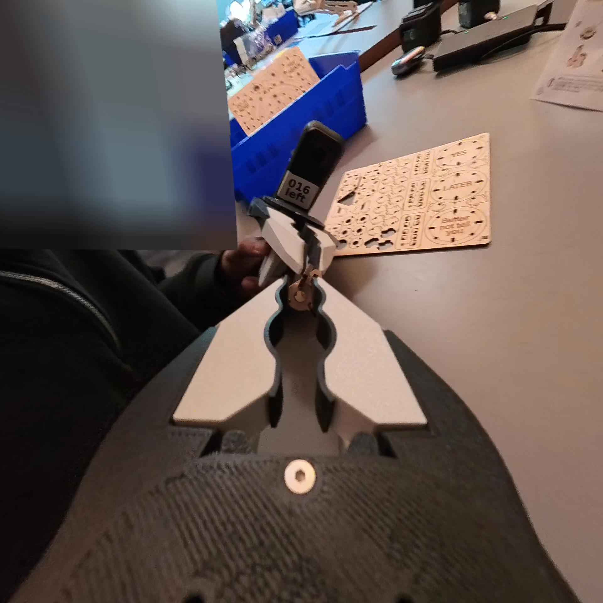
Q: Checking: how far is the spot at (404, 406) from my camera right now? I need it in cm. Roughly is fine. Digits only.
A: 7
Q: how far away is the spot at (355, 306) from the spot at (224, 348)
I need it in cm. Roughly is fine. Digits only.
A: 5
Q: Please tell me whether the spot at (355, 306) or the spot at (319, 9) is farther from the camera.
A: spot at (319, 9)
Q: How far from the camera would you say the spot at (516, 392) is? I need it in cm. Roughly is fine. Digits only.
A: 17
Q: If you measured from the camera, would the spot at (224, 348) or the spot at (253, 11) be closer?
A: spot at (224, 348)
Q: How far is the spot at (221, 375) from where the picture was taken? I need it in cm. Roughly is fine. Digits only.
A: 8
